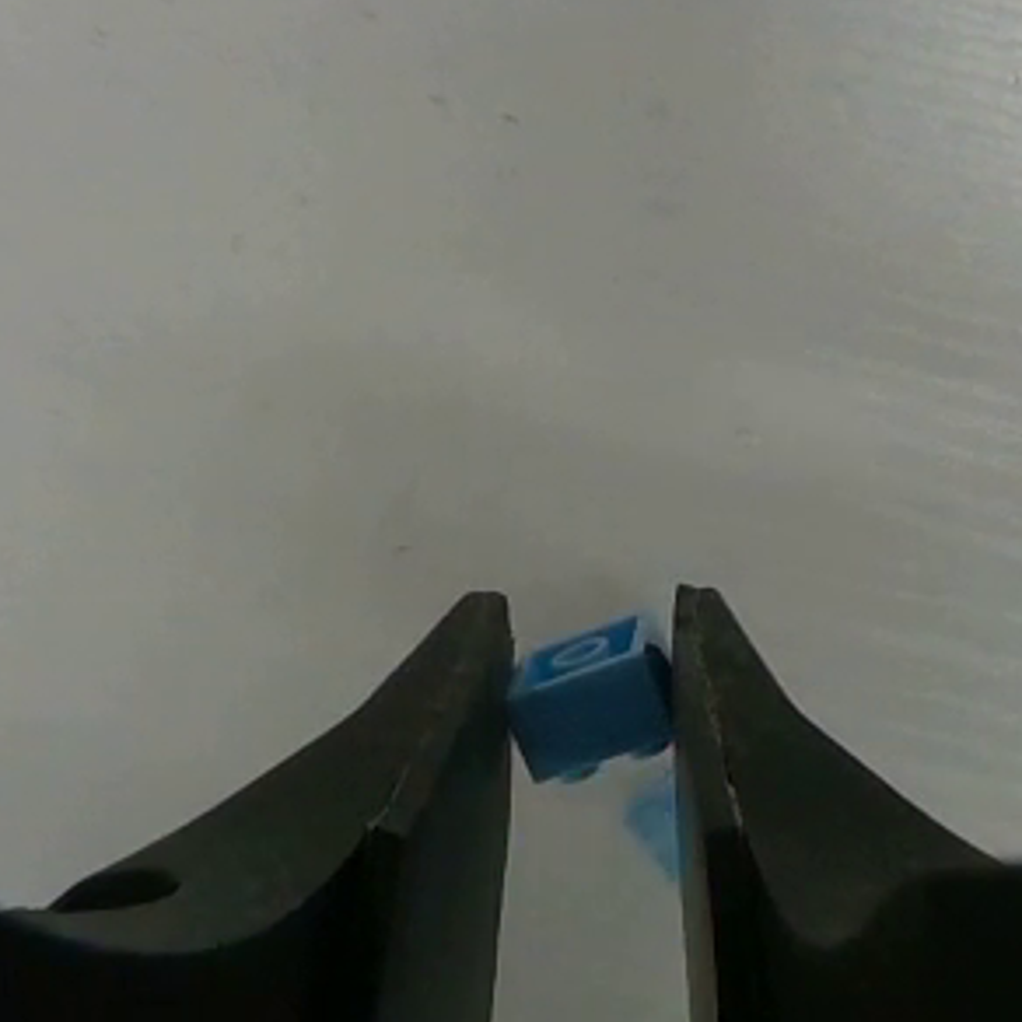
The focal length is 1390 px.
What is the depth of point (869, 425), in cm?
17.6
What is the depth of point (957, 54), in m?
0.169
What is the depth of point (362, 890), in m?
0.079
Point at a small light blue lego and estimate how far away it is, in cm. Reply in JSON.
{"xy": [586, 705], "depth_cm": 14.2}
